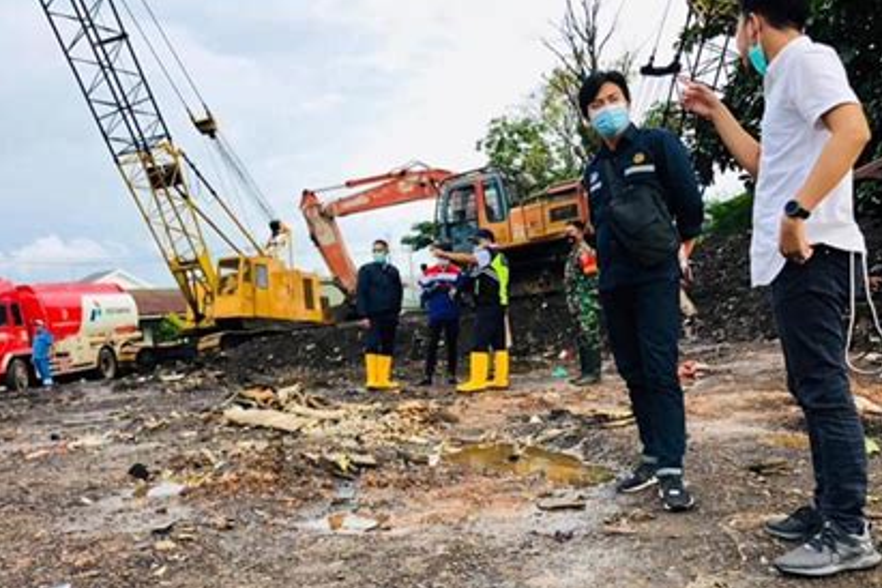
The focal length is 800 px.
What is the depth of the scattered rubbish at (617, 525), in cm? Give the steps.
Edges: (601, 527), (637, 527)
Physical size ≈ 14.3 cm
Apparent size = 637 - 601 = 36 px
Depth = focal length · physical size / apparent size = 800 · 14.3 / 36 = 317.8 cm
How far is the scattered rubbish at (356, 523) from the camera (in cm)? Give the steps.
Edges: (327, 521), (379, 522)
Physical size ≈ 23.9 cm
Apparent size = √((379 - 327)² + (522 - 521)²) = 52 px
Depth = focal length · physical size / apparent size = 800 · 23.9 / 52 = 367.7 cm
